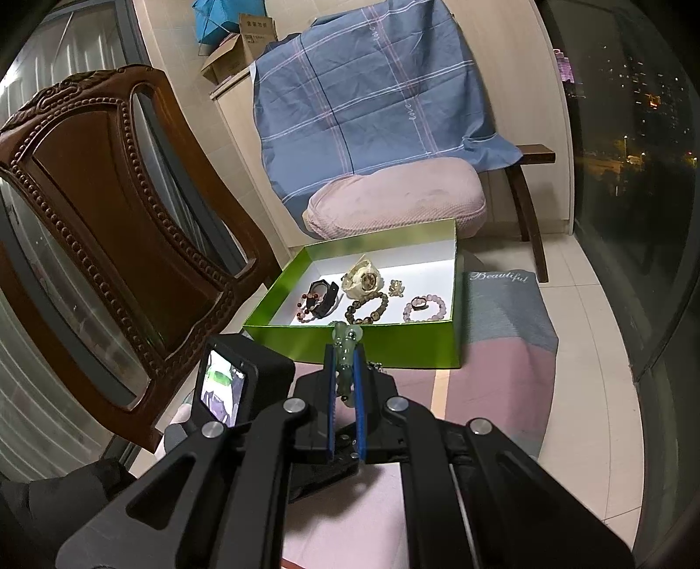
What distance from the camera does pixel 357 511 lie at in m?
0.172

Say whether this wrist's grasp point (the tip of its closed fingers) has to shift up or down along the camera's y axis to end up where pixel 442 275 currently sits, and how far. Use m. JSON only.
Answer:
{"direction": "up", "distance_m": 0.050}

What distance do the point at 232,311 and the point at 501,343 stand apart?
379mm

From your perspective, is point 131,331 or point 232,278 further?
point 232,278

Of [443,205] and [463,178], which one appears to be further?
[463,178]

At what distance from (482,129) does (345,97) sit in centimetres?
52.7

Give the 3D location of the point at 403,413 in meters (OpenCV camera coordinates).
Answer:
(0.017, 0.039, 0.074)

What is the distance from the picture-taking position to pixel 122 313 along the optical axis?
260mm

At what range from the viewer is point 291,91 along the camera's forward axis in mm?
899

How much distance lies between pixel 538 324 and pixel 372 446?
295mm

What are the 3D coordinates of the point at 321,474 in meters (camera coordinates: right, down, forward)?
(-0.017, 0.128, 0.148)

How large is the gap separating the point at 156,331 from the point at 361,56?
3.493 ft

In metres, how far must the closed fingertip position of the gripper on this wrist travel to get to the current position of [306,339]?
0.187

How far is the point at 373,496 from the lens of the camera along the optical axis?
7.08 inches

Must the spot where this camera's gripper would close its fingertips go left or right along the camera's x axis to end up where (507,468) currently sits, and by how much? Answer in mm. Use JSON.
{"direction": "right", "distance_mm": 42}

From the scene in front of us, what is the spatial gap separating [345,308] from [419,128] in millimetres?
809

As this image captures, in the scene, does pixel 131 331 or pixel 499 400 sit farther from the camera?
pixel 131 331

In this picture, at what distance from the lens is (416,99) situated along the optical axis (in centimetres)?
79.7

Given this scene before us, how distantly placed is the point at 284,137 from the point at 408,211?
846 millimetres

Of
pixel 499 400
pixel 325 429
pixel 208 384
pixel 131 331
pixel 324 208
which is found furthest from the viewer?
pixel 324 208

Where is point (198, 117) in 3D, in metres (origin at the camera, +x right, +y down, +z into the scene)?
(-0.742, -0.840, 1.013)

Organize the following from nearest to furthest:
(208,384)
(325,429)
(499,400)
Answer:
1. (325,429)
2. (208,384)
3. (499,400)

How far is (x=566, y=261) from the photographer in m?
0.810

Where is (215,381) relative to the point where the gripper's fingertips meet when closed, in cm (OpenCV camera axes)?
(-8.8, 2.8, 2.7)

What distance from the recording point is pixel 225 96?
1041 mm

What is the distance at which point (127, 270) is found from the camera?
0.900ft

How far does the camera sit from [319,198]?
24.71 inches
